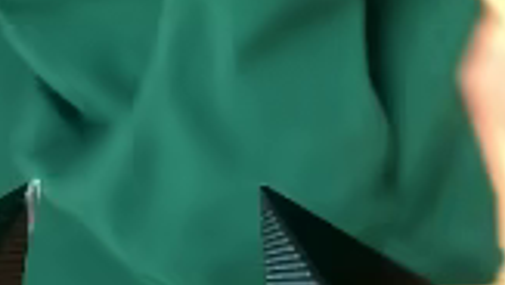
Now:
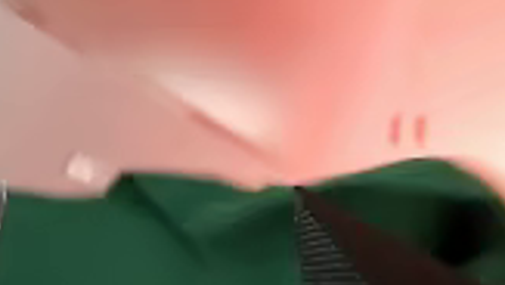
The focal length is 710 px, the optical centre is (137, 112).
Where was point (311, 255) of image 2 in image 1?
on the gripper
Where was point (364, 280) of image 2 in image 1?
on the gripper
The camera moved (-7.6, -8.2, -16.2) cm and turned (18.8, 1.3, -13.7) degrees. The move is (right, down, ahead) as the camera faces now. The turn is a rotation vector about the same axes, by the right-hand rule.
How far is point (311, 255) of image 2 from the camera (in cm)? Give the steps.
Same point in image 1: it moves with the camera, so can't triangulate
Estimated depth: about 15.3 cm
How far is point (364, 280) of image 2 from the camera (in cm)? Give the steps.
Same point in image 1: it moves with the camera, so can't triangulate
Estimated depth: about 12.7 cm
